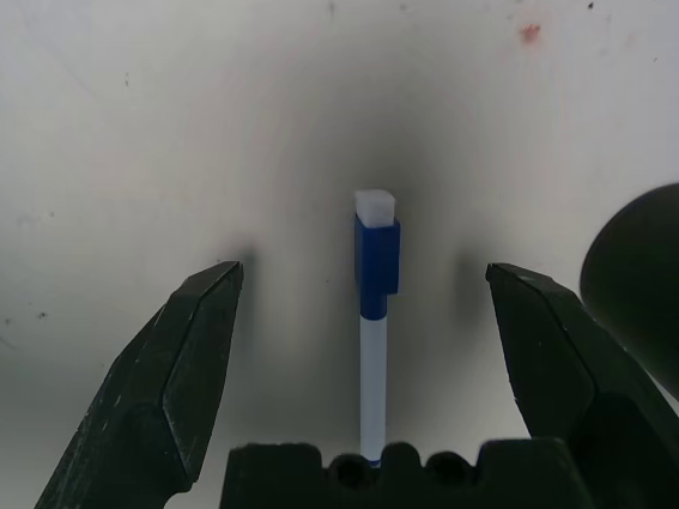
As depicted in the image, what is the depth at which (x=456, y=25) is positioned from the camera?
0.404 feet

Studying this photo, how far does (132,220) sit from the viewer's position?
12.9cm

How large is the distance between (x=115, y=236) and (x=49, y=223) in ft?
0.06

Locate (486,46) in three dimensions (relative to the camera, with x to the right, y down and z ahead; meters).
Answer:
(0.039, -0.056, 0.127)

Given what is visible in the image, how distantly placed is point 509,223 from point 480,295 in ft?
0.09

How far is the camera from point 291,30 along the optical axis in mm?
116

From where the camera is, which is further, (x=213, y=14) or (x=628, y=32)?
(x=628, y=32)

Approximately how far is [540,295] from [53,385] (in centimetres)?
14.6

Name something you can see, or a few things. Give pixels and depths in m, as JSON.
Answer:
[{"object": "blue pen", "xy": [374, 305], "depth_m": 0.146}]

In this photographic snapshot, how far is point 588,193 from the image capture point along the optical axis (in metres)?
0.15

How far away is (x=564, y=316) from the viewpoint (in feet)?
0.32

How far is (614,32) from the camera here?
13.3 cm

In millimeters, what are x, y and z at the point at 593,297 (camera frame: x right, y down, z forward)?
(86, 14, 164)

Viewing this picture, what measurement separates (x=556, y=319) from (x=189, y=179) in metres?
0.10

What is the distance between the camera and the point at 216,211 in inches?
5.23

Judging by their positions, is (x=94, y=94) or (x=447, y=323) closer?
(x=94, y=94)

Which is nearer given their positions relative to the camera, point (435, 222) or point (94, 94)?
point (94, 94)

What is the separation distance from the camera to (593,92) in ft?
0.46
